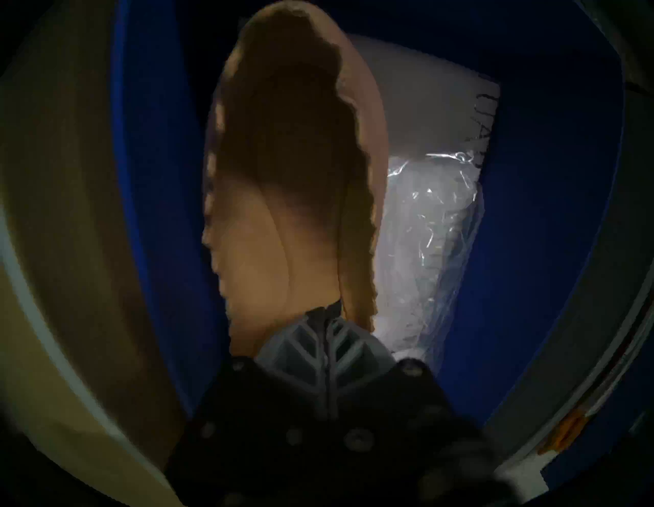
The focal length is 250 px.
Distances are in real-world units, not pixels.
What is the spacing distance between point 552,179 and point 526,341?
0.281 feet

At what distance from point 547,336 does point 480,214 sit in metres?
0.08

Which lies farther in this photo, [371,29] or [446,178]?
[446,178]

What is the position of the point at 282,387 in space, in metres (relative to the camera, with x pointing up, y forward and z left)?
(-0.040, 0.068, 0.012)

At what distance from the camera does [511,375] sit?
0.410 feet

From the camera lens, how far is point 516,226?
0.406 ft

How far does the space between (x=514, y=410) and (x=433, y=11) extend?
234 millimetres

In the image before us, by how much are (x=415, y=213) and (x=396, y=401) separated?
106 millimetres

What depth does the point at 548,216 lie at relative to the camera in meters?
0.11

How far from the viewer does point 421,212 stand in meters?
0.14

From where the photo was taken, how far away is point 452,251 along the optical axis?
15.4 centimetres

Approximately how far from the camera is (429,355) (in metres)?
0.20

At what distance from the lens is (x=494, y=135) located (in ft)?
0.43

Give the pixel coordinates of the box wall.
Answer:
[531, 212]

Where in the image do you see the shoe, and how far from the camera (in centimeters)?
(283, 177), 10.9 centimeters

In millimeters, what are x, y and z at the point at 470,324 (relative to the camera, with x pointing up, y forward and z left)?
(-51, 156, -99)

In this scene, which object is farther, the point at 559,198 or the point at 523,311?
the point at 523,311

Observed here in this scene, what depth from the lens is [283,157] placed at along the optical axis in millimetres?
106

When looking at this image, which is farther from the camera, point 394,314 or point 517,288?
point 394,314
